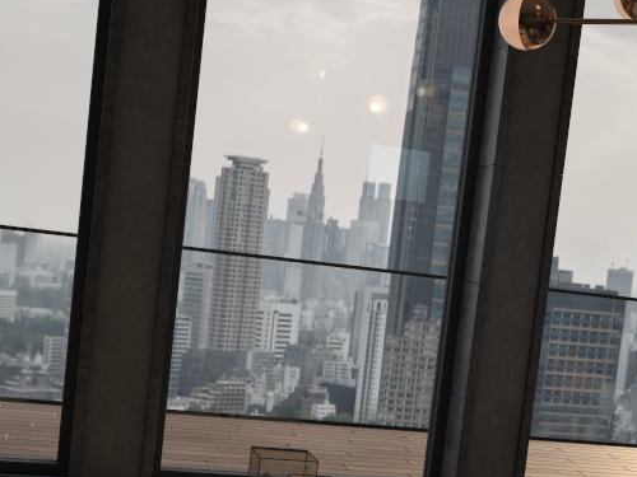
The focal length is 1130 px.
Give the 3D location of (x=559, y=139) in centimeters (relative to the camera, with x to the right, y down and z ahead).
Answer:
(123, -51, 576)

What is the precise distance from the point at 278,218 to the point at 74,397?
134cm

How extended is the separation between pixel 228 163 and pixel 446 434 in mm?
1807

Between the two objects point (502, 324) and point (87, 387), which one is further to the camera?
point (502, 324)

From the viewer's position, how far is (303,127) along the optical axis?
580cm

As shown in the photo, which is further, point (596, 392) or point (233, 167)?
point (596, 392)

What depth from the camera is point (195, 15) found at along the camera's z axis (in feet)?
17.7

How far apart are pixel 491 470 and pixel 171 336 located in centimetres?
178

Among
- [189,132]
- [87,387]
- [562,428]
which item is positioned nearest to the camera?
[87,387]

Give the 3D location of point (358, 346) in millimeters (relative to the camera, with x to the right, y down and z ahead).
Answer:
(210, 566, 5867)

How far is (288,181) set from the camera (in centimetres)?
579

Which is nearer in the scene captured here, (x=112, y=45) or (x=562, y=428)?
(x=112, y=45)

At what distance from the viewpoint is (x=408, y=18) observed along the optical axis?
5.90 meters

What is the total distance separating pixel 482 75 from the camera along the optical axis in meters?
5.94

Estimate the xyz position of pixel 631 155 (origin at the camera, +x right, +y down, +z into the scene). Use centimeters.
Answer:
(172, -46, 616)

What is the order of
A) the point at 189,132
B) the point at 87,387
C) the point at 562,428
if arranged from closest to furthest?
the point at 87,387, the point at 189,132, the point at 562,428

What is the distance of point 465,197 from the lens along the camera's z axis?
593cm

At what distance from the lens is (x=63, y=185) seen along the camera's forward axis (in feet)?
18.3

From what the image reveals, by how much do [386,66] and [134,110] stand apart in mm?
1332

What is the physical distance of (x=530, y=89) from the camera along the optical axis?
18.9 feet

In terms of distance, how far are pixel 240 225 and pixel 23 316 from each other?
3.72 ft

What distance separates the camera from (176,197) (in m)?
5.38

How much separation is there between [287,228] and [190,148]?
620 mm
